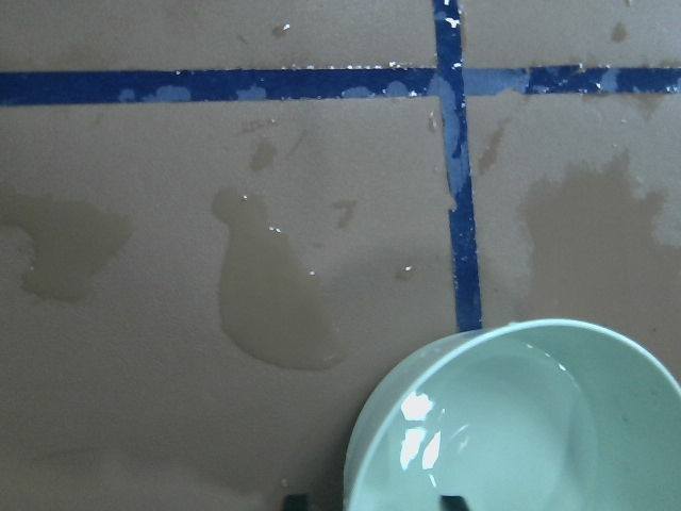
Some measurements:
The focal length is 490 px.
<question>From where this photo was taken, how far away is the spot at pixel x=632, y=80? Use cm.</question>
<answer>19.5</answer>
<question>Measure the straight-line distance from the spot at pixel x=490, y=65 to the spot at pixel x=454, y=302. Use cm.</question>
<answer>8.8</answer>
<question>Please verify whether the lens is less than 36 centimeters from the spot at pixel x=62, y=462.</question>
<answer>Yes</answer>
